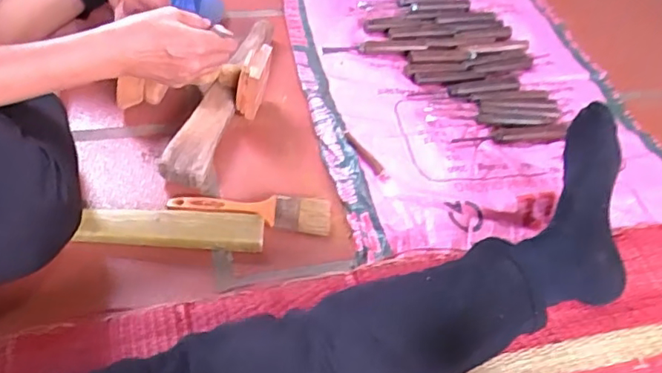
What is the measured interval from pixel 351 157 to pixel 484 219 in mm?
174

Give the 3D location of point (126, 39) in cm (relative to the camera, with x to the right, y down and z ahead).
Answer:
(-19.8, -14.2, 54.7)

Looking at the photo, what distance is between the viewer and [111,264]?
1.890ft

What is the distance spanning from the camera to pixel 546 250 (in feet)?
1.86

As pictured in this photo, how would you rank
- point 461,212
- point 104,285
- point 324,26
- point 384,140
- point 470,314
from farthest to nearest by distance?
point 324,26, point 384,140, point 461,212, point 104,285, point 470,314

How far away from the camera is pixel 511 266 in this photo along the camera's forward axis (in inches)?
21.23

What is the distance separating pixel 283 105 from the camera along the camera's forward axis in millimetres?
771

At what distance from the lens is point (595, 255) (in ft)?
1.86

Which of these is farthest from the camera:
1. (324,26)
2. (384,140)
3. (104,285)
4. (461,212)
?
(324,26)

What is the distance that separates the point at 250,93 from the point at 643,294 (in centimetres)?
49.6

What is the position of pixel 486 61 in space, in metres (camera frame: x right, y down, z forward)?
(0.236, -0.190, 0.859)

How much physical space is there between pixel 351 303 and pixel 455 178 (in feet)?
0.88

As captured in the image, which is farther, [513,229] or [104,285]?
[513,229]

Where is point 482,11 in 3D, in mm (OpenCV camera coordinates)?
(254, -293, 948)

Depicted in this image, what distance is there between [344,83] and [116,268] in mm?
403

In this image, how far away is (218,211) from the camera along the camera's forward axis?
0.63m

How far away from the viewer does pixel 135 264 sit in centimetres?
57.9

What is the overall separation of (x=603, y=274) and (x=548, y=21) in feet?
1.69

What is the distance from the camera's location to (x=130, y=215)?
601 millimetres

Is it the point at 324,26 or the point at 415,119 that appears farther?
the point at 324,26

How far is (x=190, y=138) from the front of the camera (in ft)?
2.16

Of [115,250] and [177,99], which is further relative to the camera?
[177,99]

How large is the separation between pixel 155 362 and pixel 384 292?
20.2cm
